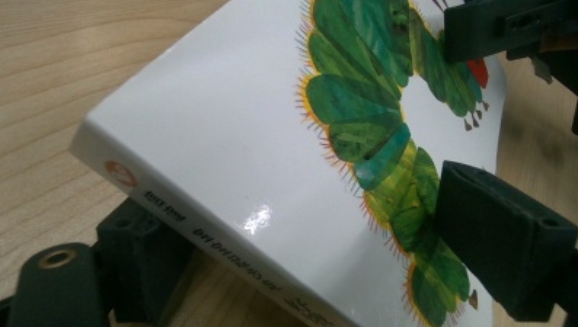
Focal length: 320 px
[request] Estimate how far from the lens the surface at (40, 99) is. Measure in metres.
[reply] about 0.102 metres
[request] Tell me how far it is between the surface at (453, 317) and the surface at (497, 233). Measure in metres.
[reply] about 0.033 metres
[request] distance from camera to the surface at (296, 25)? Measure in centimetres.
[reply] about 7.9 centimetres
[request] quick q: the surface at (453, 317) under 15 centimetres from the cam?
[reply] yes
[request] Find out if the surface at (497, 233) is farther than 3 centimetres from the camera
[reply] yes
